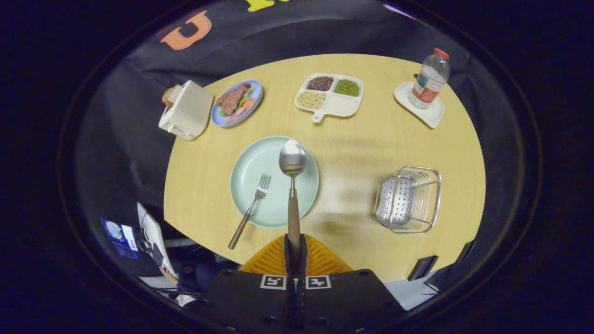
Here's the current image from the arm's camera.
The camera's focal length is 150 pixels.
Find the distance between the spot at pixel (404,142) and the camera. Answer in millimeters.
About 257 mm.
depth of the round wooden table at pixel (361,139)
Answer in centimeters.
Roughly 28.7 cm from the viewpoint.
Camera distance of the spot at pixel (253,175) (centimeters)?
Depth: 32.3 cm.
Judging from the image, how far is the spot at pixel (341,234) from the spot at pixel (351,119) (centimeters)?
I'd say 27.3 cm.
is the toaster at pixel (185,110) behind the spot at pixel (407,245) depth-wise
yes
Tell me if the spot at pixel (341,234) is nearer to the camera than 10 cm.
no
